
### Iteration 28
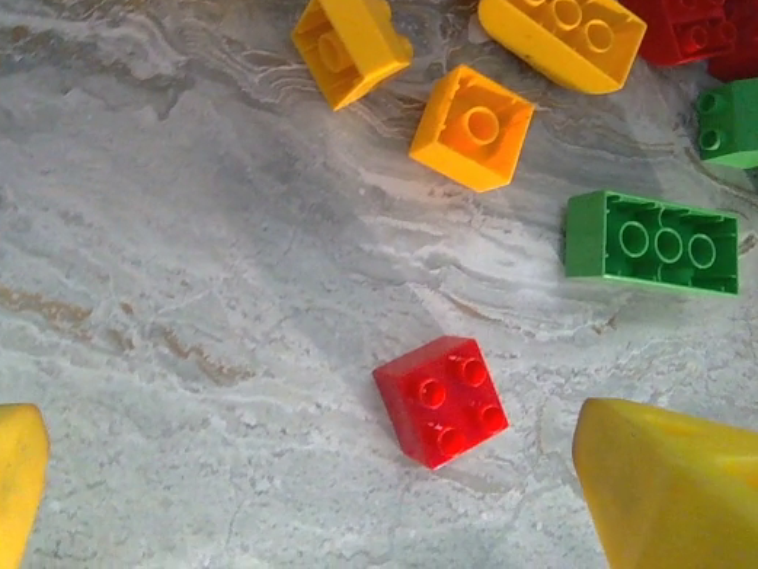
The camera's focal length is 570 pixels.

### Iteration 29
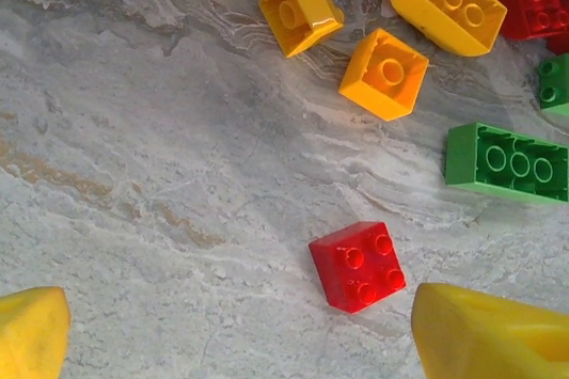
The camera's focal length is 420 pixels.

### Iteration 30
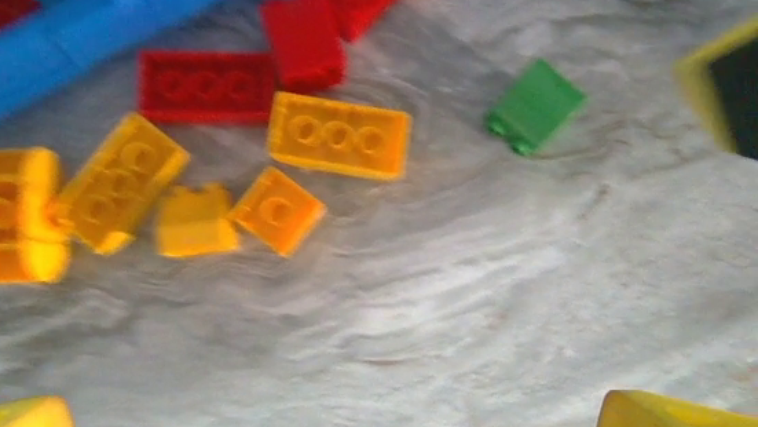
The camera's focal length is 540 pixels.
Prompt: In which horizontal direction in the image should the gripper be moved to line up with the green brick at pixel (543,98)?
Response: Right.

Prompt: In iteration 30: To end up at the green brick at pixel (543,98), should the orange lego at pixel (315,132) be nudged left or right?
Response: Right.

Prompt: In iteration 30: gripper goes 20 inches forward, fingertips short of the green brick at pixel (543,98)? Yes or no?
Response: No.

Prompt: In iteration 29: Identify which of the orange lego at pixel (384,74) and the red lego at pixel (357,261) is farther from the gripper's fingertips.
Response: The orange lego.

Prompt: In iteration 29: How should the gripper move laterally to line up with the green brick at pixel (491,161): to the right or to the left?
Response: Right.

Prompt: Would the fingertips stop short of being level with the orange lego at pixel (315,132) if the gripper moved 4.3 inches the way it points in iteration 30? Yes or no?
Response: Yes.

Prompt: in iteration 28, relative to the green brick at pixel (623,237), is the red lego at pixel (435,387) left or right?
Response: Left.

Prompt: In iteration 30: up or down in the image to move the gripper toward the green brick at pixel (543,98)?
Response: Up.

